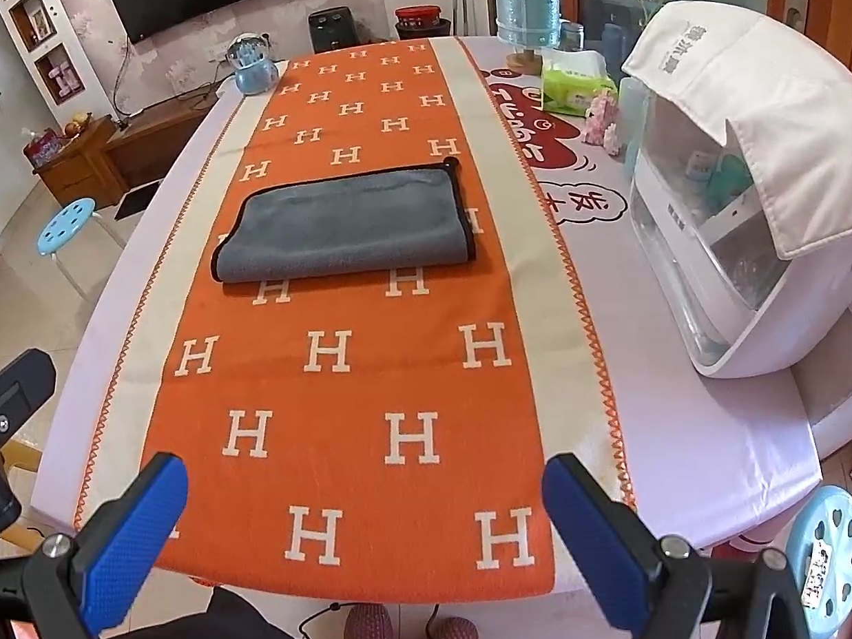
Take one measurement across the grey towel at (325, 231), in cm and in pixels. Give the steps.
Actual size ≈ 29.4 cm
Endpoints: (216, 249), (464, 209)
Size in the image = √((464 - 216)² + (249 - 209)²) = 251 px
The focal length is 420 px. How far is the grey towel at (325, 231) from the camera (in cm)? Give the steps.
Distance = focal length × actual size / size in the image = 420 × 29.4 / 251 = 49.2 cm
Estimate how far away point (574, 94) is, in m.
0.56
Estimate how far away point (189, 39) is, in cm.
186.3
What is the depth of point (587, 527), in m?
0.08
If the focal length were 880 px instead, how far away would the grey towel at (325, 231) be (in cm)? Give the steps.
Distance = focal length × actual size / size in the image = 880 × 29.4 / 251 = 103.1 cm
